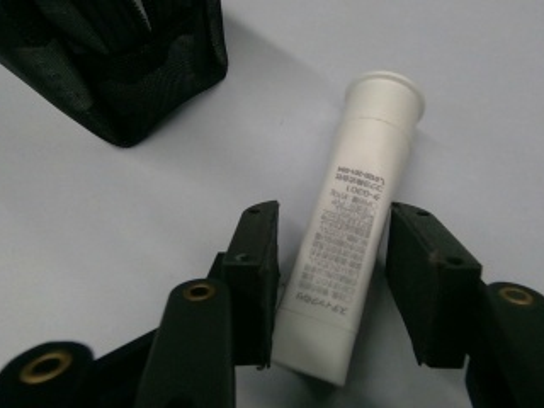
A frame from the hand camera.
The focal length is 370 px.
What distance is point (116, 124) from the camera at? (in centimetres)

12.3 cm

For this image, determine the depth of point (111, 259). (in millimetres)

115 mm

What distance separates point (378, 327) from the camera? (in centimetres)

10.1 cm

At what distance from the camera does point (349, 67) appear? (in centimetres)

14.8 cm

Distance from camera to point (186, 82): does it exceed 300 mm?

no

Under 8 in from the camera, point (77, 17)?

yes

